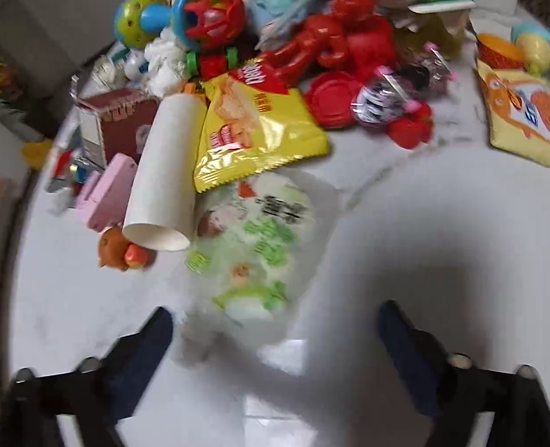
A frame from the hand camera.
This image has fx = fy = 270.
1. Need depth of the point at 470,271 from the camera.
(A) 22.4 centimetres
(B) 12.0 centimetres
(B) 12.0 centimetres
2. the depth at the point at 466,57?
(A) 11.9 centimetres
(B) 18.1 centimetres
(B) 18.1 centimetres
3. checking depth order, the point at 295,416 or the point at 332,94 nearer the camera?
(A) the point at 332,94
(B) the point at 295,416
(B) the point at 295,416
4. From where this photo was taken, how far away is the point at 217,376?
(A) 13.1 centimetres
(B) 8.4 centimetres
(A) 13.1 centimetres
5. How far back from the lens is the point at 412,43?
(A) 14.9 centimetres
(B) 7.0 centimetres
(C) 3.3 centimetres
(A) 14.9 centimetres
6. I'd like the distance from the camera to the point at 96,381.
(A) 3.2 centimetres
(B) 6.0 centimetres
(B) 6.0 centimetres
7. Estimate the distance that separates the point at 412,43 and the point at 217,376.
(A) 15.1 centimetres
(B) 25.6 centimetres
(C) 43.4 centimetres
(B) 25.6 centimetres
